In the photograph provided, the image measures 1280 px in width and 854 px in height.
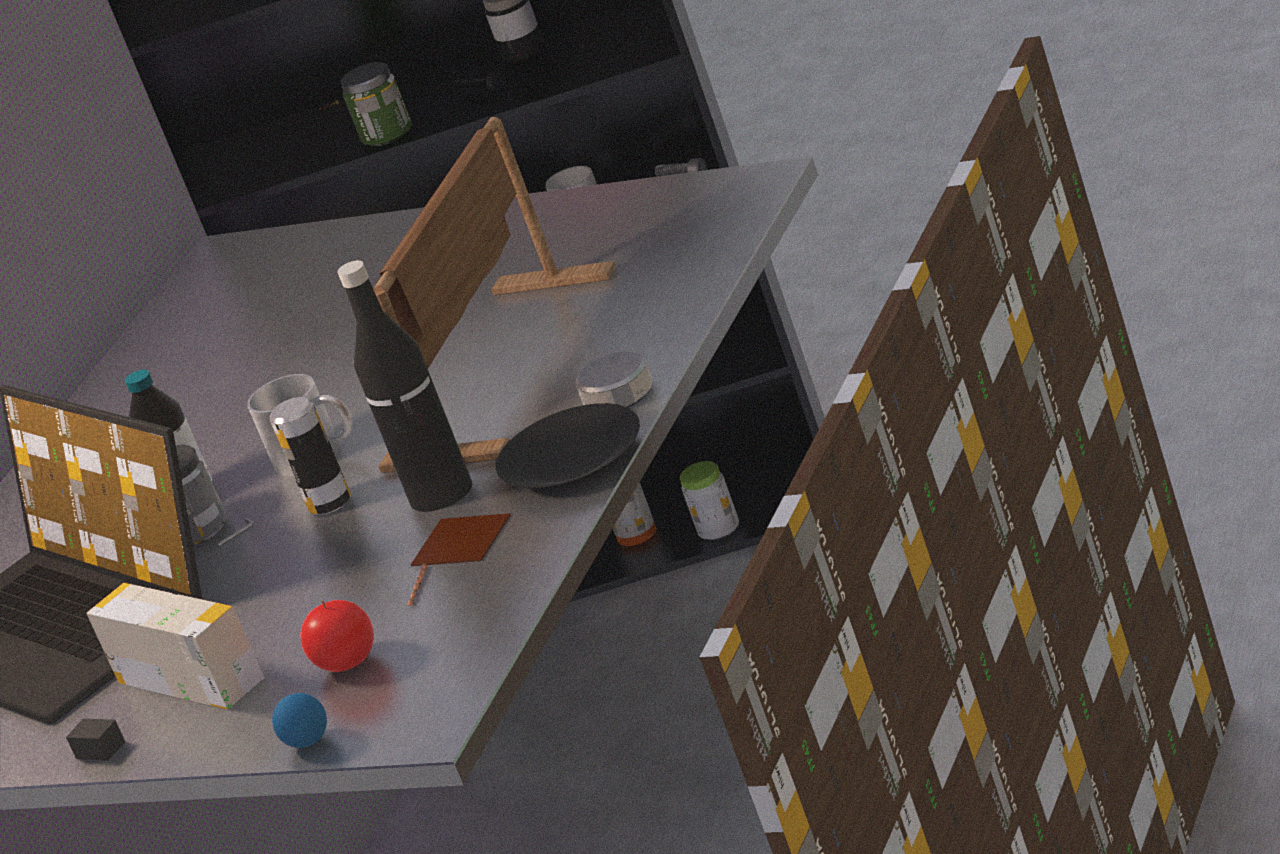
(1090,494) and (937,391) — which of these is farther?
(1090,494)

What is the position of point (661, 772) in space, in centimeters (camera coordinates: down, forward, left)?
(48.9, 527.9, -3.0)

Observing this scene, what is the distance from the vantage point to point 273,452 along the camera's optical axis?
440.1cm

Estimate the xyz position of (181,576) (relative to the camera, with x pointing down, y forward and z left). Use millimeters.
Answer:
(168, 4191, 515)

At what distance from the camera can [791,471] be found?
5.871 metres

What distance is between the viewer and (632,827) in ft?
17.005

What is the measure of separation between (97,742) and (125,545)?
0.359 metres

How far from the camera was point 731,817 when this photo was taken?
512.8 centimetres

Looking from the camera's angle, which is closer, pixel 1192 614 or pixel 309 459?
pixel 309 459

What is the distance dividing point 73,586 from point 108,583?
4.7cm

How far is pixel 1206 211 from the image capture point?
6.206 m

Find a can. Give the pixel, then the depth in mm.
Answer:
(310, 456), 4255 mm

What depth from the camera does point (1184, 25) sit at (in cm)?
685.5

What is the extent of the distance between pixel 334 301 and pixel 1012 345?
94.5 centimetres

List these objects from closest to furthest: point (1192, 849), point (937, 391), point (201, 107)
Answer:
point (937, 391), point (1192, 849), point (201, 107)

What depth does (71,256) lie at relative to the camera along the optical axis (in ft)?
15.845

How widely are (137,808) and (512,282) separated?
0.863m

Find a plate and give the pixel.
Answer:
(567,445)

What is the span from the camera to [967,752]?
4.098 meters
